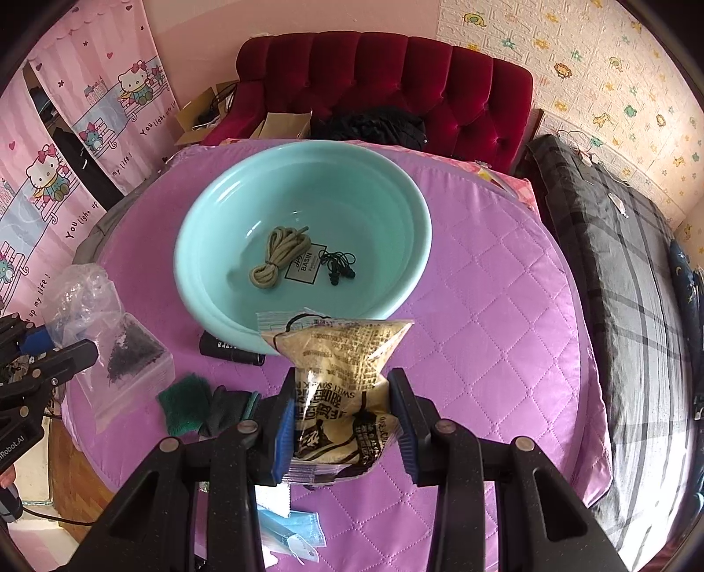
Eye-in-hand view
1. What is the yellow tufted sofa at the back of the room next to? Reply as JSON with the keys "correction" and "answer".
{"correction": "The tufted sofa is dark red, not yellow.", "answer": "It is beside some cardboard boxes, against the wall."}
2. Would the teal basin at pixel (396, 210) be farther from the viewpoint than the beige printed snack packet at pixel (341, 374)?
Yes.
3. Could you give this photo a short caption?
Gripper holding a packet over a purple table
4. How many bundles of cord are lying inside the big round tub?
Two bundles
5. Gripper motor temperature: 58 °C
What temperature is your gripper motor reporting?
58 °C
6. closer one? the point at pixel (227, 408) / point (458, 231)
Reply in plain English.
The point at pixel (227, 408), by the look of it.
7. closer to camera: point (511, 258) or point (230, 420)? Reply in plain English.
Point (230, 420), I think.
